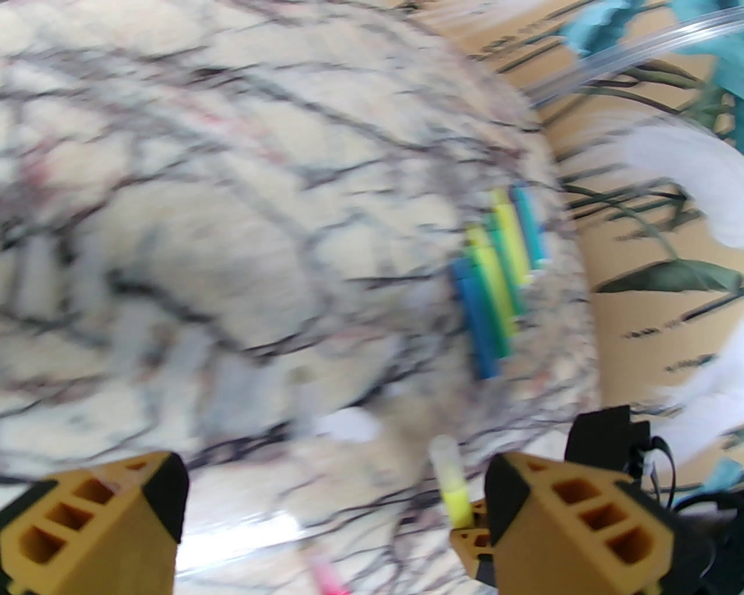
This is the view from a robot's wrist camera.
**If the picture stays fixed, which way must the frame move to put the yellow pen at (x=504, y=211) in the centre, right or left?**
Right.

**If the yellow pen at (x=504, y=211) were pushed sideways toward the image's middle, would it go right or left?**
Left.

